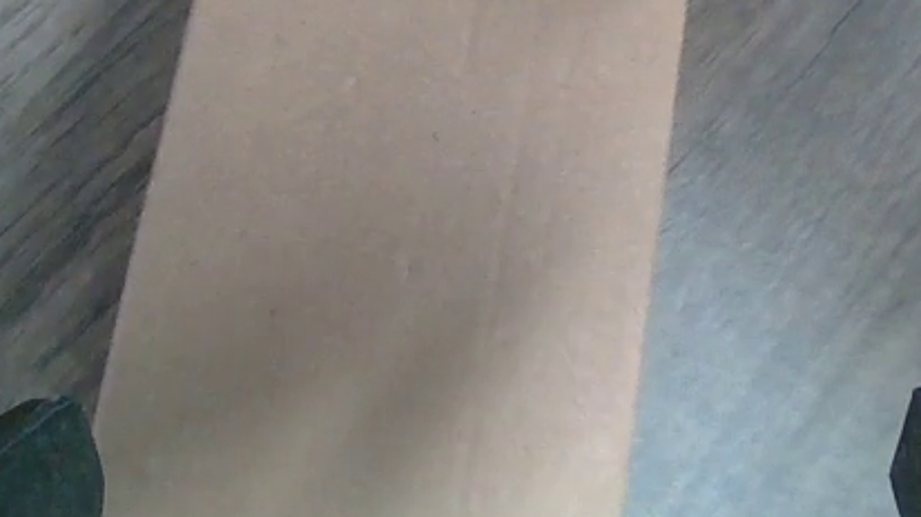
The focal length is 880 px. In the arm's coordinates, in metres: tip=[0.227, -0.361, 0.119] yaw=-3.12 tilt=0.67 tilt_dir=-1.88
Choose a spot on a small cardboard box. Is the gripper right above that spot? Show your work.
Small cardboard box: pixel (373, 384)
Going straight down, the gripper lands at: (417, 397)
Error right in the picture ~ -0.008 m
Error up in the picture ~ 0.002 m
Picture right, in the arm's axes = (cos(yaw), sin(yaw)) = (cos(-3.12), sin(-3.12)) = (-1.000, -0.022)
Picture up, in the arm's axes = (-sin(yaw), cos(yaw)) = (0.022, -1.000)
Move = error right * picture right + error up * picture up = -0.008 * (-1.000, -0.022) + 0.002 * (0.022, -1.000) = (0.008, -0.002) m
New position = tip + move = (0.227, -0.361) + (0.008, -0.002) = (0.235, -0.363) m
Distance to move = sqrt(0.008**2 + (-0.002)**2) = 0.008 m
Lined up (within 0.02 m)? 0.008 < 0.02, so yes
